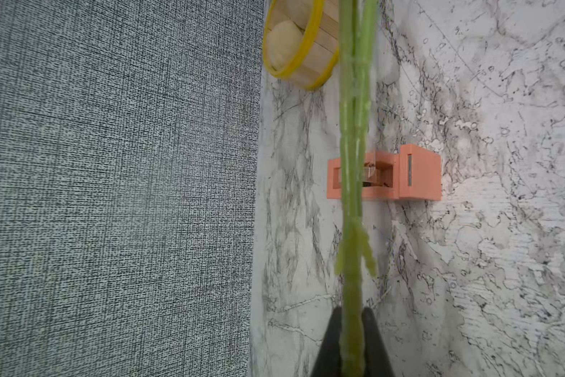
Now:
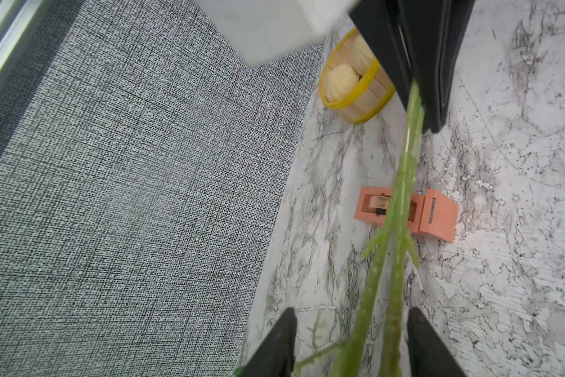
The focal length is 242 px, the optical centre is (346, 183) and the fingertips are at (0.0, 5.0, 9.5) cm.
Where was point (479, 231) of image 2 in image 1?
[468, 180]
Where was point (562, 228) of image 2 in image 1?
out of view
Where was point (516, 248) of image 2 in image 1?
[513, 190]
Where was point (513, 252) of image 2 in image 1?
[510, 196]
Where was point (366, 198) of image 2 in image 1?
[335, 172]
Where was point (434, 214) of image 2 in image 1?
[412, 174]
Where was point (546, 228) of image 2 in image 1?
[545, 159]
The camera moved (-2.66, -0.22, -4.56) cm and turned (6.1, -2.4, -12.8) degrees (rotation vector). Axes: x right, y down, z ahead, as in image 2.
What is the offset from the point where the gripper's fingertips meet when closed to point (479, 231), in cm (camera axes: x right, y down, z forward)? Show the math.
In image 1: (468, 180)
Lens distortion: small
With the camera's turn undone = (468, 180) rotated by (-6.1, 2.4, 12.8) degrees = (477, 235)
Parallax in y = 235 - 231 = 4 px, too small to triangulate
Depth ≈ 25.6 cm
Right of the camera ≈ 14.0 cm
Down from the camera ≈ 4.8 cm
Offset = (right, down, depth) - fingertips = (14.0, 4.8, 25.6) - (0.0, 5.0, 9.5) = (14.0, -0.2, 16.1) cm
Is that point where the fingertips would close? no
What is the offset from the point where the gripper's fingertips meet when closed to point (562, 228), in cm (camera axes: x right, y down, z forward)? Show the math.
In image 1: out of view, so can't triangulate
Depth ≈ 21.1 cm
Right of the camera ≈ 18.9 cm
Down from the camera ≈ 3.7 cm
Offset = (right, down, depth) - fingertips = (18.9, 3.7, 21.1) - (0.0, 5.0, 9.5) = (18.9, -1.3, 11.6) cm
Is that point where the fingertips would close? no
